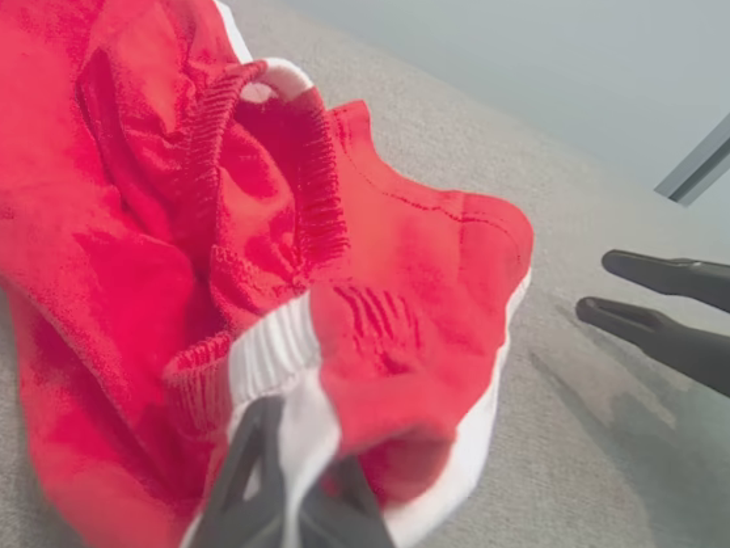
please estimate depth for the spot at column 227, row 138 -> 0.219 metres from the camera.
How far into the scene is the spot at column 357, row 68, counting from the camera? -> Looks like 0.416 metres.
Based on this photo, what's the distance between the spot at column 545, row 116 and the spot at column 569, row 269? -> Around 0.555 metres.
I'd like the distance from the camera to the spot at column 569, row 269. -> Somewhere near 0.353 metres.
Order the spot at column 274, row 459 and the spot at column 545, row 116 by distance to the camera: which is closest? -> That's the spot at column 274, row 459.
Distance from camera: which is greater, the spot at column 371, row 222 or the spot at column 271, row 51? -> My answer is the spot at column 271, row 51.
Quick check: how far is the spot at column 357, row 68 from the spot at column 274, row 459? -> They're about 0.365 metres apart.
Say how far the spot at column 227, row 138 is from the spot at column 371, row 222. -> I'd say 0.085 metres.
